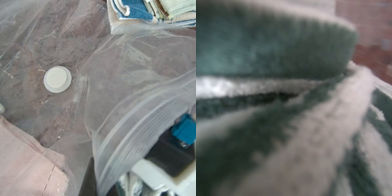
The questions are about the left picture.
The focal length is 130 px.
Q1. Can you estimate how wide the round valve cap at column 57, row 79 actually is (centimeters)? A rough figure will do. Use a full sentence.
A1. Side to side, the width of the round valve cap at column 57, row 79 is about 6 centimeters.

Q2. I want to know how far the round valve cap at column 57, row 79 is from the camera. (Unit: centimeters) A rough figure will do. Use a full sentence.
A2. From the viewpoint of this photo, the round valve cap at column 57, row 79 is 27 centimeters away.

